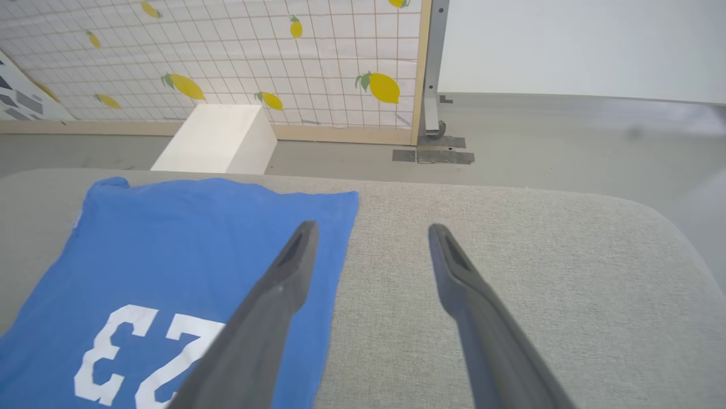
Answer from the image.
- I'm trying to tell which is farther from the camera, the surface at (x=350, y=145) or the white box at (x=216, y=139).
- the surface at (x=350, y=145)
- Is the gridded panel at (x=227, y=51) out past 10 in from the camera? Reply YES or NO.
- YES
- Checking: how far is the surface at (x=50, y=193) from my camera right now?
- around 40.1 cm
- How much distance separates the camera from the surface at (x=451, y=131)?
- around 92.6 cm
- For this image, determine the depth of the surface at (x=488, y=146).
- around 88.0 cm
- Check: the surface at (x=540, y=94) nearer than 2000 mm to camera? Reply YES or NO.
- YES
